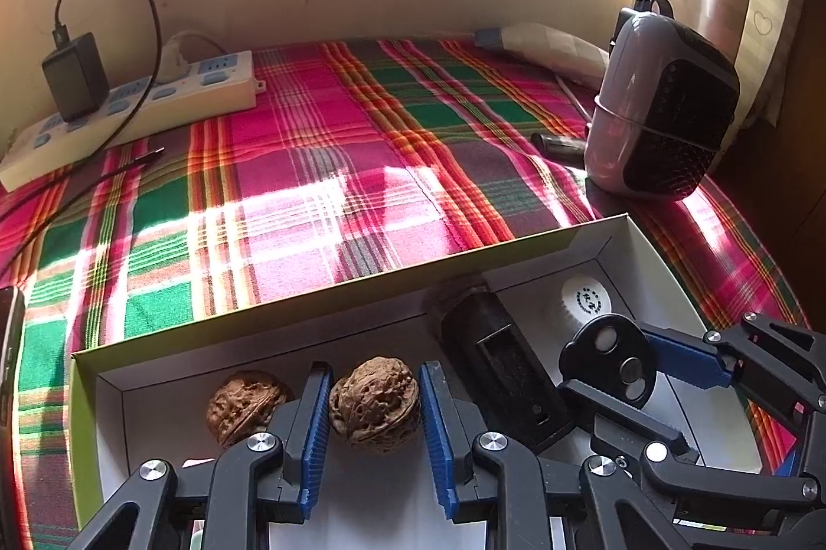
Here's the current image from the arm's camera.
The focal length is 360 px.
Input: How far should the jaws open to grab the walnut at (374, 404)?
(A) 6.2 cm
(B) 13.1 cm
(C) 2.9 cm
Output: (C) 2.9 cm
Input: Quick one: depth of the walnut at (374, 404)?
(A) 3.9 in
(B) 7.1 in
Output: (A) 3.9 in
